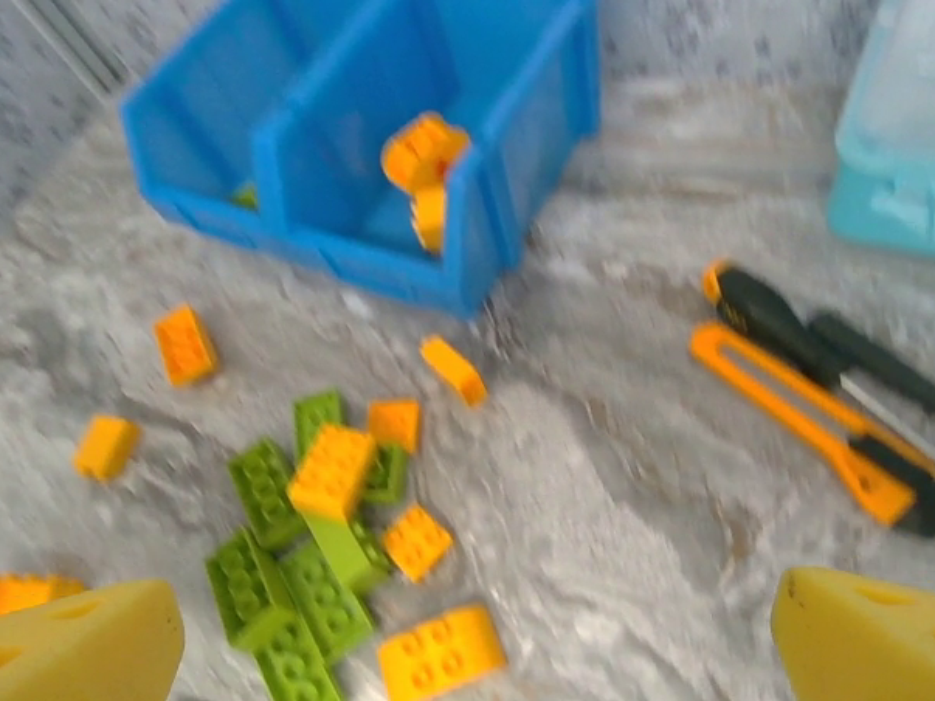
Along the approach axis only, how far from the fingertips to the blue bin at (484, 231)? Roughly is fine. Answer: 30 centimeters
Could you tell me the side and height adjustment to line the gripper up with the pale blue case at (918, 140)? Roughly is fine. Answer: 22 centimeters to the right, then 5 centimeters up
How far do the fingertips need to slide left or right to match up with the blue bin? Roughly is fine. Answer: 1 centimeter to the right
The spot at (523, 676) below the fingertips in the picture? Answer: yes
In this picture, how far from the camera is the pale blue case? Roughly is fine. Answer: 30 centimeters
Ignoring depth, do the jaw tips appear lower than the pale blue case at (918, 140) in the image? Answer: yes
